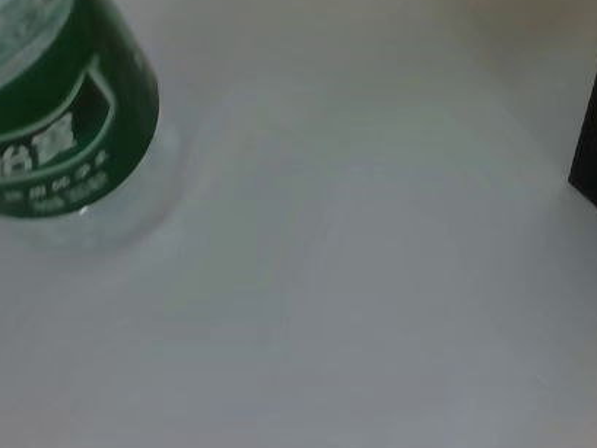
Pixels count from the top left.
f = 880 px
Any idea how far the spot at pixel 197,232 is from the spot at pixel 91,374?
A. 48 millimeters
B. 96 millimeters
A. 48 millimeters
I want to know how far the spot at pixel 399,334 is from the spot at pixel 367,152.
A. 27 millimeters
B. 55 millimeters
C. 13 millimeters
B. 55 millimeters
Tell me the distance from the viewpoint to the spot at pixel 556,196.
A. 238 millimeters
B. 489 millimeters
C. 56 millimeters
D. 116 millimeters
A. 238 millimeters
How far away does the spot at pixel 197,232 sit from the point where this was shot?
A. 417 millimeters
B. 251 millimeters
B. 251 millimeters
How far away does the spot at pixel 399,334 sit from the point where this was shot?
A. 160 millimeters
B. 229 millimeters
B. 229 millimeters
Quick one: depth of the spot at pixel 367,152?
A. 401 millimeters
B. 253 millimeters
B. 253 millimeters
